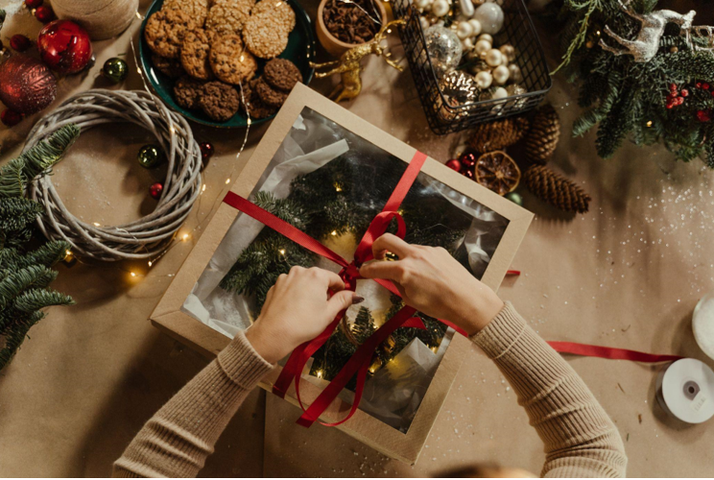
Prompt: Let me check the distance from the gift box located at (327, 231) to the spot at (212, 52).
a) 12.0 inches
b) 18.0 inches
Response: a) 12.0 inches

Prompt: Let me check the distance from the spot at (145, 293) to the wicker wreath located at (173, 185).
a) 4.2 inches
b) 6.3 inches
Response: b) 6.3 inches

Prompt: Let me check the distance from the spot at (305, 237) to the spot at (651, 289).
a) 31.3 inches
b) 22.0 inches
Response: b) 22.0 inches

Prompt: distance camera the wicker wreath located at (173, 185)
a) 30.4 inches
b) 16.9 inches
Response: a) 30.4 inches

Prompt: How far is the gift box from me, looking through this camera?
a) 27.3 inches
b) 53.7 inches
Response: a) 27.3 inches

Prompt: how far past the spot at (305, 237) is the spot at (145, 293), depth-wise
a) 3.8 inches
b) 5.8 inches
Response: b) 5.8 inches

